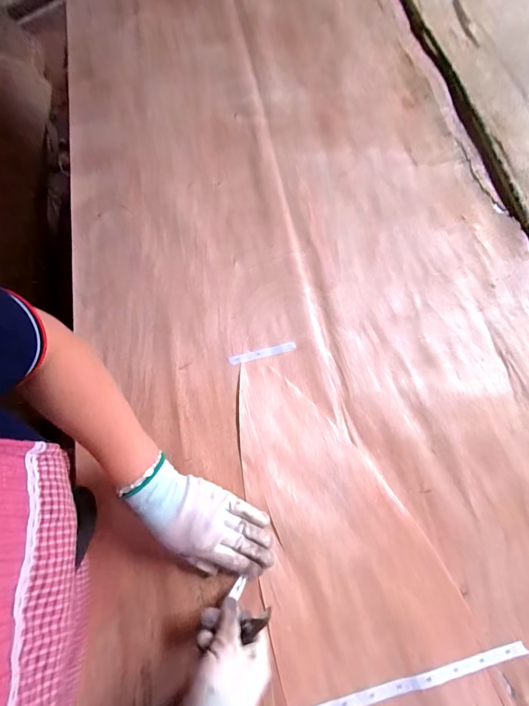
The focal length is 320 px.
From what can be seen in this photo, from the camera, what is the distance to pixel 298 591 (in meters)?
0.395

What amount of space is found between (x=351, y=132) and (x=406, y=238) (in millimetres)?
255

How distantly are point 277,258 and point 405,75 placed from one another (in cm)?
48.9

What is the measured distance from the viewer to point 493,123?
0.618 metres

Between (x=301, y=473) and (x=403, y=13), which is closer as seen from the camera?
(x=301, y=473)

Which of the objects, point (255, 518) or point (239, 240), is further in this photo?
point (239, 240)

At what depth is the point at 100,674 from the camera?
387 mm

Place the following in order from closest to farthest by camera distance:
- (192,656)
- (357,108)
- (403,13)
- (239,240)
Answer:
(192,656) < (239,240) < (357,108) < (403,13)

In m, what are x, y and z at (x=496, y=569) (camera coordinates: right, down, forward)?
(0.293, 0.272, 0.404)

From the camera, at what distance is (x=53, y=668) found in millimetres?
218

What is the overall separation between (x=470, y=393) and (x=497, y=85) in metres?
0.660

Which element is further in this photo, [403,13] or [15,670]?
[403,13]

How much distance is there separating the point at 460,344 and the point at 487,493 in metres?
0.207

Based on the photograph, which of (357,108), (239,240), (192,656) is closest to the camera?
(192,656)

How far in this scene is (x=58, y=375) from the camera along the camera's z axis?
319 millimetres

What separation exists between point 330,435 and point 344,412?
0.127 ft

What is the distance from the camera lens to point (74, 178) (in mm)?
711

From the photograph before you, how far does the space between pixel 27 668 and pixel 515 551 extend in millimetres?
515

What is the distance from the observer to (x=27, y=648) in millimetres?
207

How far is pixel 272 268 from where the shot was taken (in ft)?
1.763

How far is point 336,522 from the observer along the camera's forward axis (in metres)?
0.411

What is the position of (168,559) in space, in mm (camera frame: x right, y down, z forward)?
(-127, 273, 424)

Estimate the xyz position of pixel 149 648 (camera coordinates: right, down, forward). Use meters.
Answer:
(-0.141, 0.361, 0.392)
